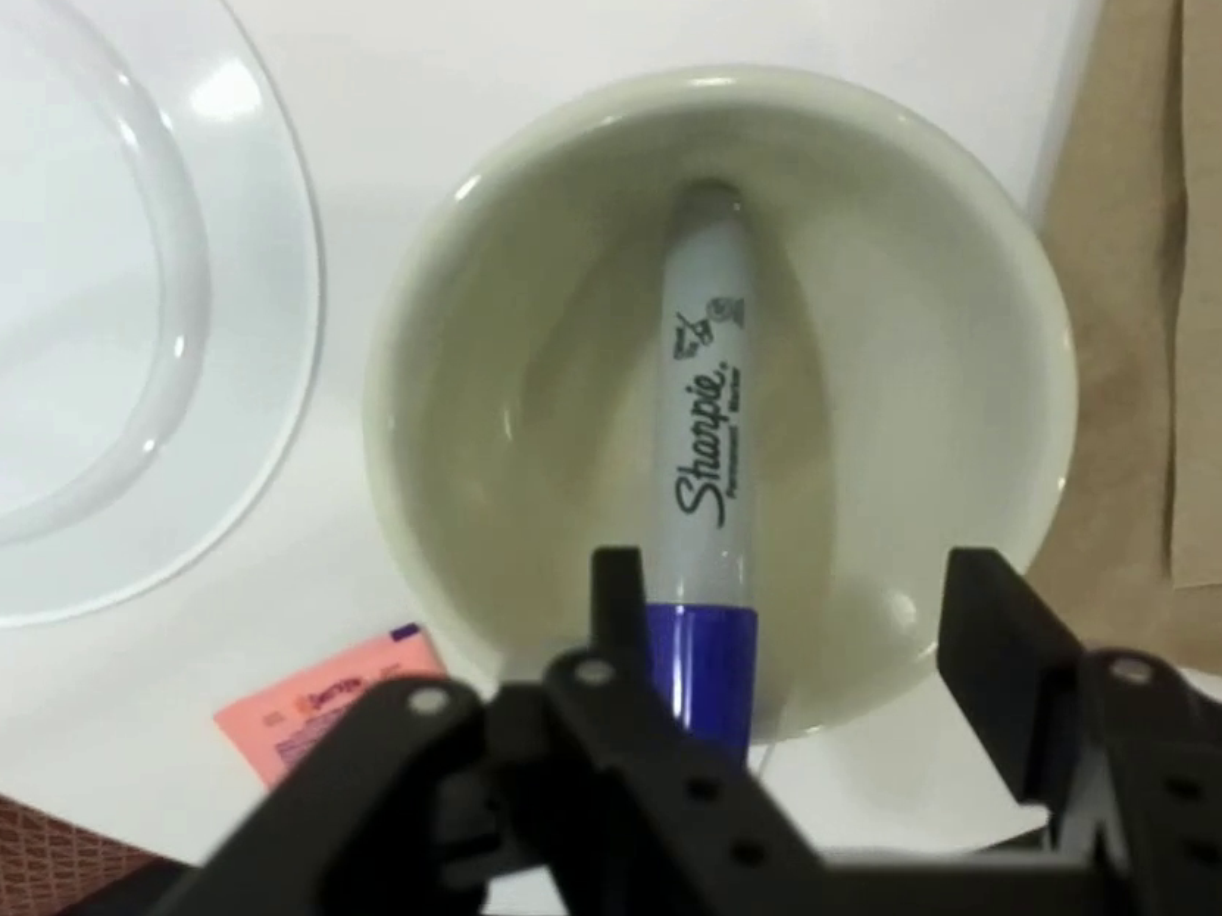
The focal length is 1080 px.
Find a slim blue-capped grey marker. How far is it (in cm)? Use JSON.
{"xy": [702, 462], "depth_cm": 22.0}
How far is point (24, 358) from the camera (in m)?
0.250
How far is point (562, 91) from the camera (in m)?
0.234
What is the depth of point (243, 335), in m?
0.253
